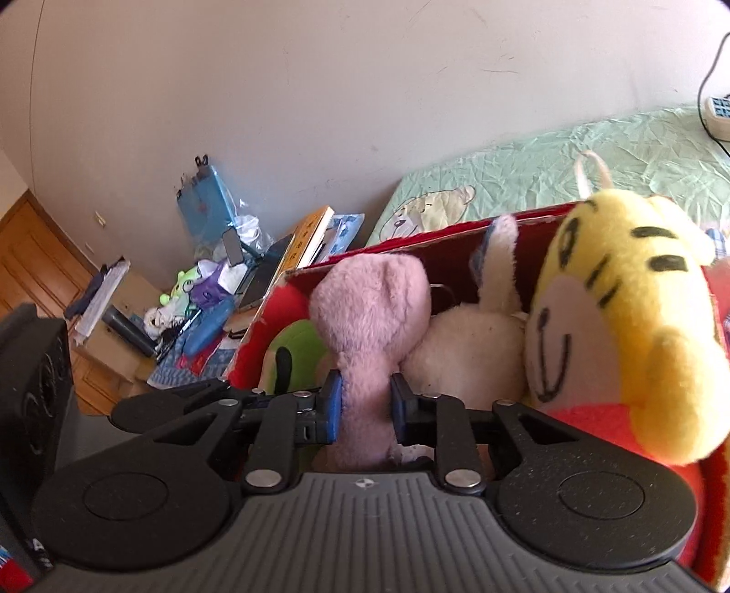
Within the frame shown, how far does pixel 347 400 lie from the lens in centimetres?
13.3

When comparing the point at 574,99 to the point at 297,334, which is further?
the point at 574,99

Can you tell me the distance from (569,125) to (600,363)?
0.53 m

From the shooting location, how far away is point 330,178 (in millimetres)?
712

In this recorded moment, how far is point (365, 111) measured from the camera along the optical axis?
0.56 m

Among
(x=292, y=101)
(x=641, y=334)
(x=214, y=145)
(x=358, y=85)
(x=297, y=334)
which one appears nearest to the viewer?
(x=641, y=334)

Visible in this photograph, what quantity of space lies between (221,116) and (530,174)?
655 millimetres

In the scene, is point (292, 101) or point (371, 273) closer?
point (371, 273)

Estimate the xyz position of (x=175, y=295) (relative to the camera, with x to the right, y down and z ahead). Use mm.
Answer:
(-561, -2, 890)

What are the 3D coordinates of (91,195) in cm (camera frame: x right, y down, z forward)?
(-125.9, -46.0, 112.9)

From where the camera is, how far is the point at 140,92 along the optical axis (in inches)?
25.00

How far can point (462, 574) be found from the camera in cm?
3.4

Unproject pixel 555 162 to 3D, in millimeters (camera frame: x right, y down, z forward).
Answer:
(267, -189, 400)

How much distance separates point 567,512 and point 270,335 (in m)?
0.26

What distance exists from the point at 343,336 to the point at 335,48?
0.55m

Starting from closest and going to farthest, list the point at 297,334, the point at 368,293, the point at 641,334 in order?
the point at 641,334 < the point at 368,293 < the point at 297,334

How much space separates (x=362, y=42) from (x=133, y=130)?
0.75 metres

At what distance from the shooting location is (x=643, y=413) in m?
0.07

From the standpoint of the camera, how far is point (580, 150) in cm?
38.7

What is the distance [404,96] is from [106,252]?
6.241 feet

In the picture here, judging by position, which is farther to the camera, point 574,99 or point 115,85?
point 115,85

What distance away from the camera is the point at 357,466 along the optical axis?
134 millimetres

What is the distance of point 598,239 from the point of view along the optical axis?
0.09m
